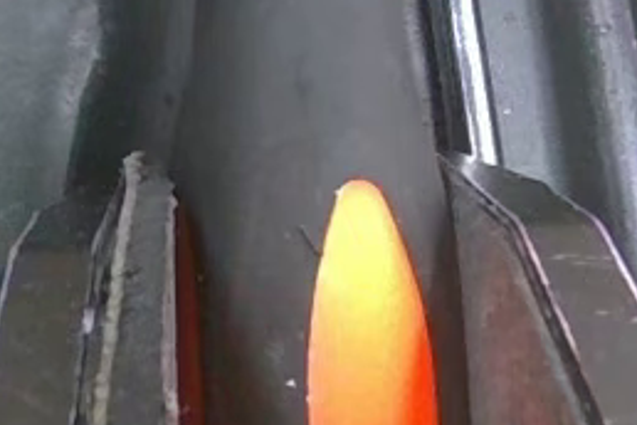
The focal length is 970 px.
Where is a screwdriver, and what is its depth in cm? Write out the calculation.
Location: (309, 184)
Edge pixels: (188, 88), (413, 74)
Apparent size = sqrt((413 - 188)**2 + (88 - 74)**2) = 225 px
Actual size ~ 2.0 cm
Depth = focal length * actual size / apparent size = 970 * 2.0 / 225 = 8.6 cm
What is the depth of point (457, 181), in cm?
8.7
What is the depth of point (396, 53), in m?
0.087
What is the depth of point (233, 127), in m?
0.084
